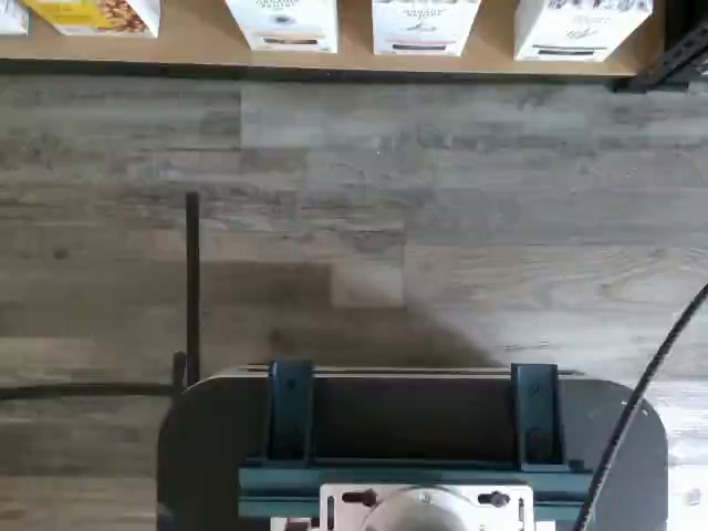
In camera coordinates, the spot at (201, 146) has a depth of 100 cm.
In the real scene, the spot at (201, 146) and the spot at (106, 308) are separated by 28 cm, point to point.
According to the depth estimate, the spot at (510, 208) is 99 cm from the camera.
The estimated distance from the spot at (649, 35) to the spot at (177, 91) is 67 cm.
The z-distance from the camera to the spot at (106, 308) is 101 cm.
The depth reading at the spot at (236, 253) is 100 cm.
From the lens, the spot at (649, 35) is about 91 cm away.
